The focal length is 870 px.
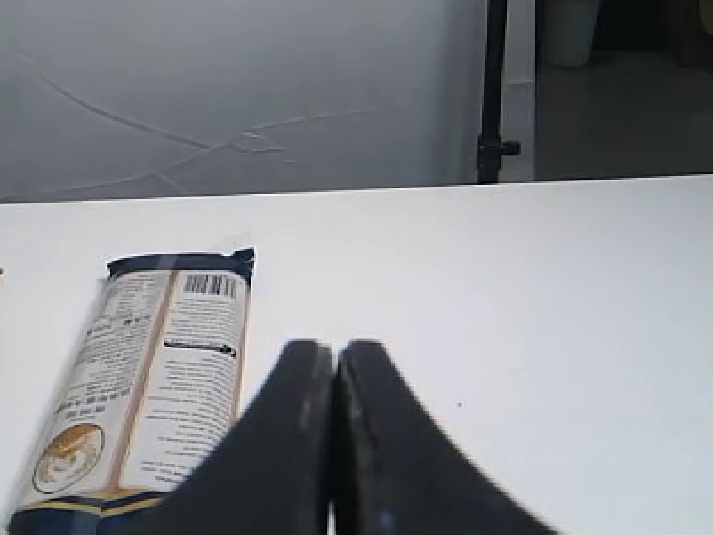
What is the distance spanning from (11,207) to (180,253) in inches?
6.88

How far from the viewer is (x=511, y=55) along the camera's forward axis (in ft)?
3.16

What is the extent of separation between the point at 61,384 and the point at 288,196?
26.6 cm

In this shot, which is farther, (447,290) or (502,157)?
(502,157)

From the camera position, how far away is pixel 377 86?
37.21 inches

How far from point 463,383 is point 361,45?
1.759ft

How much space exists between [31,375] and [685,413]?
1.143 ft

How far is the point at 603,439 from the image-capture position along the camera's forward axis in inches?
17.33

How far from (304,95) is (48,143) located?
0.28 m

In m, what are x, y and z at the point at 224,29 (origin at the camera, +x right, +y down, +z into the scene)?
(-0.137, -0.248, 0.893)

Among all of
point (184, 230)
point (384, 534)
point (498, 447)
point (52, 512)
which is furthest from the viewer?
point (184, 230)

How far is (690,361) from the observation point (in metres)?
0.50

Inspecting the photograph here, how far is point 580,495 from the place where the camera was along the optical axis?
1.339 ft

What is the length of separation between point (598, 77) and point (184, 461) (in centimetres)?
296.8

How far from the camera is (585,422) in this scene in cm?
45.2

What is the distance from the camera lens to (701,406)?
0.46m

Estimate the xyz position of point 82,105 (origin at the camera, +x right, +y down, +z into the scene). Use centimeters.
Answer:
(-28.9, -17.1, 90.7)

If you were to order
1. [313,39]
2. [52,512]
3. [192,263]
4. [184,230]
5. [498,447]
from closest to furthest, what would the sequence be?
1. [52,512]
2. [498,447]
3. [192,263]
4. [184,230]
5. [313,39]

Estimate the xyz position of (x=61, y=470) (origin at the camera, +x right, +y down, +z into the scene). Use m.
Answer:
(-0.132, 0.090, 0.396)

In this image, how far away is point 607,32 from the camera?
3220mm

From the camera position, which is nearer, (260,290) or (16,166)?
(260,290)

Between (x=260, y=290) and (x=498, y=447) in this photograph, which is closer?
(x=498, y=447)

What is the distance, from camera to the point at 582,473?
0.42 m
